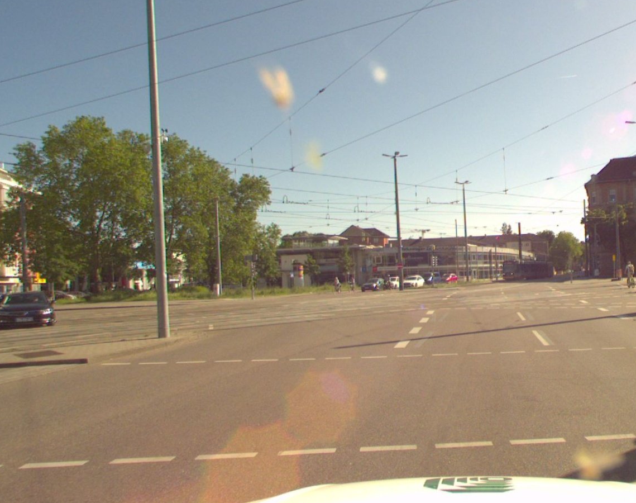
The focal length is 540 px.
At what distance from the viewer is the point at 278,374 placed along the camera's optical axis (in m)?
9.26

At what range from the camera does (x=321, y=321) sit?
19253 millimetres

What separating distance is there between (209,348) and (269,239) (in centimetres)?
6913

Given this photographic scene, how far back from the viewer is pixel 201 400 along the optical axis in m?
7.65

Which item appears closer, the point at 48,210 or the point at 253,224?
the point at 48,210

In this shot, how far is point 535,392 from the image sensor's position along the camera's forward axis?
6541 millimetres

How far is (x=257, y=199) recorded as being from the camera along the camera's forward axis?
82.0 meters

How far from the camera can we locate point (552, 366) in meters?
8.25

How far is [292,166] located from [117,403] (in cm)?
1450

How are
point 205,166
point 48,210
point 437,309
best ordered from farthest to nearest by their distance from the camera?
1. point 205,166
2. point 48,210
3. point 437,309

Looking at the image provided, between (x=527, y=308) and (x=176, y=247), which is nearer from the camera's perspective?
(x=527, y=308)

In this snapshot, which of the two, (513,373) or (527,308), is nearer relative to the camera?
(513,373)

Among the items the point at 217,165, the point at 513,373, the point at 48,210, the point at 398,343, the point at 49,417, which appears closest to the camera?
the point at 49,417

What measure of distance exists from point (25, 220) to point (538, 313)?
190ft

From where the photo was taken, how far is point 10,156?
223ft

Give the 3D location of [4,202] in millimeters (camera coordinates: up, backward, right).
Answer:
(4922, -67565, -30989)

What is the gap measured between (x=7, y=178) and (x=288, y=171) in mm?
73847

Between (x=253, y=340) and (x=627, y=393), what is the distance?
33.4 ft

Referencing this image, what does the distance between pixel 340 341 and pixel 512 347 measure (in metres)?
4.45

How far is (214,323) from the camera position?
2141 centimetres

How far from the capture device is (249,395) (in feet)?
25.3

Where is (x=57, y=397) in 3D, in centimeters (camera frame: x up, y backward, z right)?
(-196, -845, -332)

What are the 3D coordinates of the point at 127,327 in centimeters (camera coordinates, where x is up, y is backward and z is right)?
(-278, -2228, -652)
